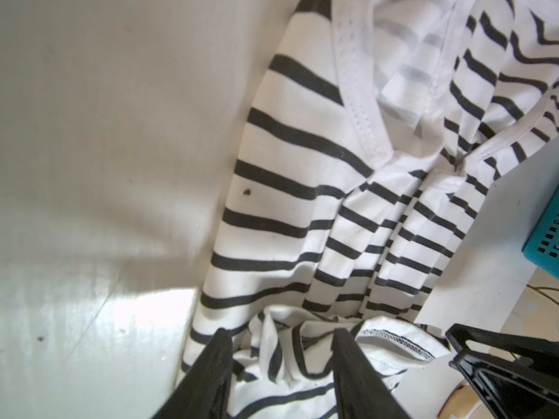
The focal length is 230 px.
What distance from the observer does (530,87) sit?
155 millimetres

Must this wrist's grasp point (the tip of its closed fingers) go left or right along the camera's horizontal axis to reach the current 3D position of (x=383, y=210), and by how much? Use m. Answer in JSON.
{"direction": "right", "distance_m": 0.059}

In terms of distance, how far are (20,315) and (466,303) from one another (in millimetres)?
430

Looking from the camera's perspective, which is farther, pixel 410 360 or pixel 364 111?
pixel 410 360

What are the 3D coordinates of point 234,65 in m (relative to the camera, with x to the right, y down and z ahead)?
(-0.016, -0.048, 0.083)

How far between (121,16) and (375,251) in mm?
169

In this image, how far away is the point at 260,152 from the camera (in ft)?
0.29

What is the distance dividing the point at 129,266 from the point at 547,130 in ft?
0.90

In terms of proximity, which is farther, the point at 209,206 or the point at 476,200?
the point at 476,200

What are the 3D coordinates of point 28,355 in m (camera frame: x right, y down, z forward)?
(-0.088, 0.048, 0.083)

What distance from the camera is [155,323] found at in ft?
0.34

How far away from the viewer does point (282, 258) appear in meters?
0.11

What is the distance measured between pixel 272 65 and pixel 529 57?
20.1cm

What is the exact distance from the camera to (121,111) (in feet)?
0.24

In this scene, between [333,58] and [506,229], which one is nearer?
[333,58]

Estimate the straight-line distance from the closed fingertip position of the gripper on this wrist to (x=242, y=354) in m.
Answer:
0.03

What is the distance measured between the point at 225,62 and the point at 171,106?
0.02m

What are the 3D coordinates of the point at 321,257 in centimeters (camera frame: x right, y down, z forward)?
(2.4, 2.6, 13.5)

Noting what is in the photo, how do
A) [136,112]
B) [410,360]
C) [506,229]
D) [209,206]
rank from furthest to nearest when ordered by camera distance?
1. [506,229]
2. [410,360]
3. [209,206]
4. [136,112]

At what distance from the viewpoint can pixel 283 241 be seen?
10.7cm

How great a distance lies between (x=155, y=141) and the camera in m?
0.08

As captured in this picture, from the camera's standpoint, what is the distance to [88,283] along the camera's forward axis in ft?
0.28

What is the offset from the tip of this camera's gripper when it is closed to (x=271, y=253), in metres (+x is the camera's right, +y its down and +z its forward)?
(-0.004, -0.032, 0.013)

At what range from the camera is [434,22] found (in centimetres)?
10.5

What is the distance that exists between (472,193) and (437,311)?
0.514 ft

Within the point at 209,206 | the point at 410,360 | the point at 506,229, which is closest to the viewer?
the point at 209,206

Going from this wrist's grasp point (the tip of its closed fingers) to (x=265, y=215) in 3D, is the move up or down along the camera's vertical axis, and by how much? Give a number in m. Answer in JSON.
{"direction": "up", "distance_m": 0.049}
